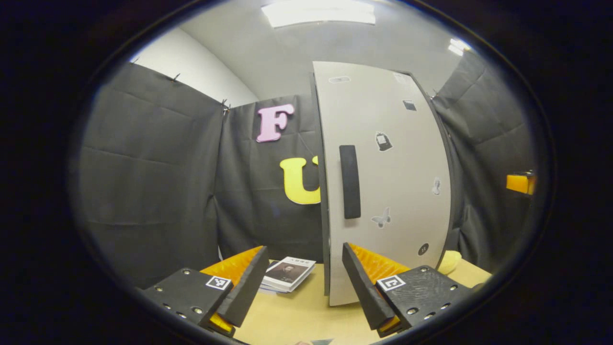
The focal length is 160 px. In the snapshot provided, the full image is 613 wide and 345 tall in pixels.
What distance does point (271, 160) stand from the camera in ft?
3.321

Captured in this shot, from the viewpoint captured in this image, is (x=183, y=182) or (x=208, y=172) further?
(x=208, y=172)

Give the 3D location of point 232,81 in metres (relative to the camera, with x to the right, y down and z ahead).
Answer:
(-1.113, -1.624, 1.733)

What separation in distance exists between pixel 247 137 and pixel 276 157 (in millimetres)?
310

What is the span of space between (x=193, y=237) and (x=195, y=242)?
39 mm

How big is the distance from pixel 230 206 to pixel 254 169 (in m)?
0.345

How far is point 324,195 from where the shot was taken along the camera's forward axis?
379mm

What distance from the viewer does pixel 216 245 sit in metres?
0.849

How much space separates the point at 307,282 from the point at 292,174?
72.5cm

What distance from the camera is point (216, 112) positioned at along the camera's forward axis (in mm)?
1055

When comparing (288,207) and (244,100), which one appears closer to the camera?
(288,207)

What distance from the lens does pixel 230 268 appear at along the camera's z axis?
90 mm

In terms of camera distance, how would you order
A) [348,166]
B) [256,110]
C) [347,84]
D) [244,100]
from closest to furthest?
[348,166] → [347,84] → [256,110] → [244,100]

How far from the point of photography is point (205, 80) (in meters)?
1.175

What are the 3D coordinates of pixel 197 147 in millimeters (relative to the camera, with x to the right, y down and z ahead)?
(-756, -214, 868)

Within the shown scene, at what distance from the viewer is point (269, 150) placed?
3.380 feet

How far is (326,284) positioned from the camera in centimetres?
33.8
